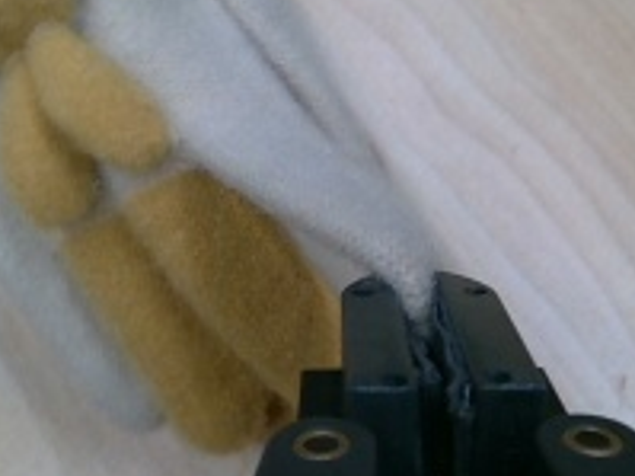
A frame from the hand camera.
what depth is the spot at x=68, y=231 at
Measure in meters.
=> Estimated at 0.147 m.
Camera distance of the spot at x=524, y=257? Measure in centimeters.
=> Maybe 20.1 cm.
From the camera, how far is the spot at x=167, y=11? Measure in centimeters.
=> Estimated at 15.7 cm.
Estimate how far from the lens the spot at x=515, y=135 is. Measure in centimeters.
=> About 21.3 cm.
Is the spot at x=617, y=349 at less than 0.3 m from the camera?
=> Yes.
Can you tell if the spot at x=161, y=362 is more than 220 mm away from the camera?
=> No.
